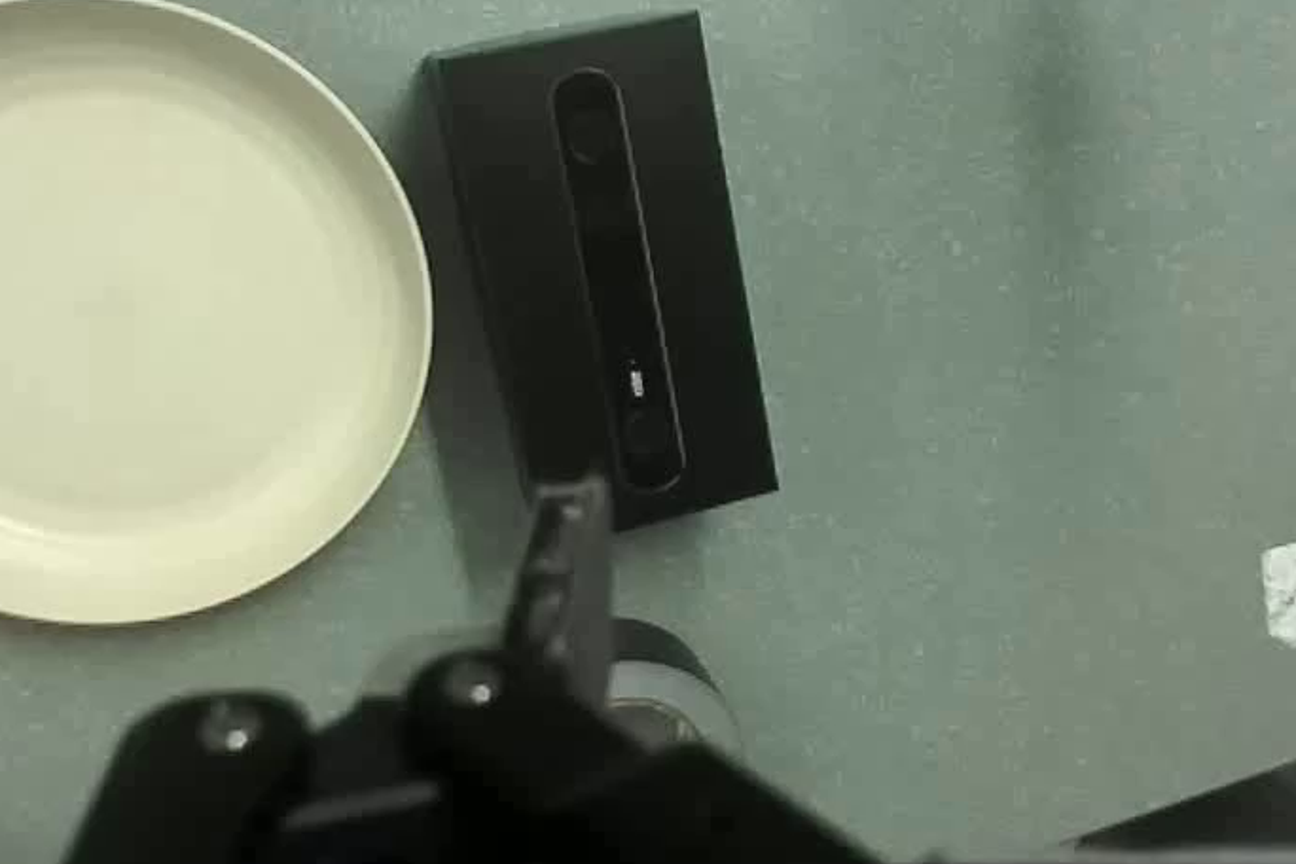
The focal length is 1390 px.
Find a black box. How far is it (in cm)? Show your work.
Position in the image: (582, 137)
Endpoints: (561, 30), (651, 522)
Apparent span = sqrt((651 - 561)^2 + (522 - 30)^2) = 500 px
True span: about 19.9 cm
Distance from the camera = focal length * true span / apparent span = 1390 * 19.9 / 500 = 55.3 cm
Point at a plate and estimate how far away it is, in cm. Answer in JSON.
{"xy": [84, 302], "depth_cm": 56.4}
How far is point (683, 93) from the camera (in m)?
0.538
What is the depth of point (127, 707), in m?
0.612
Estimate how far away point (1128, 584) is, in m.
0.727
